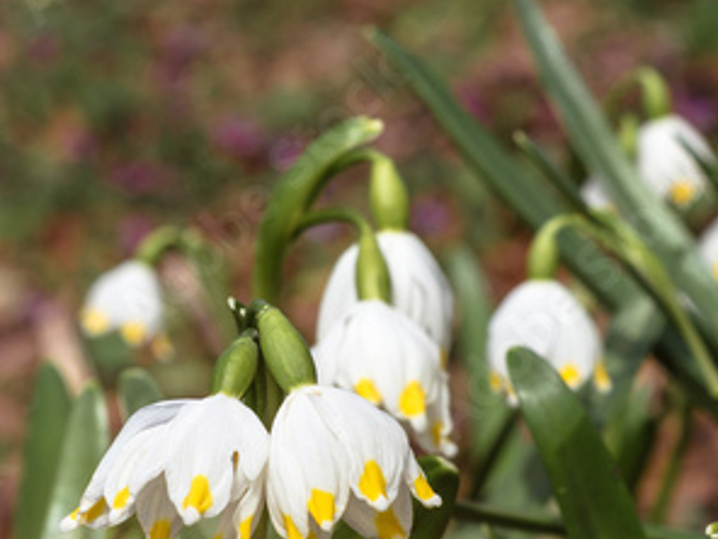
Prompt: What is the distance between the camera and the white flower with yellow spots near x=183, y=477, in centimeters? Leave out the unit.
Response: 26.1

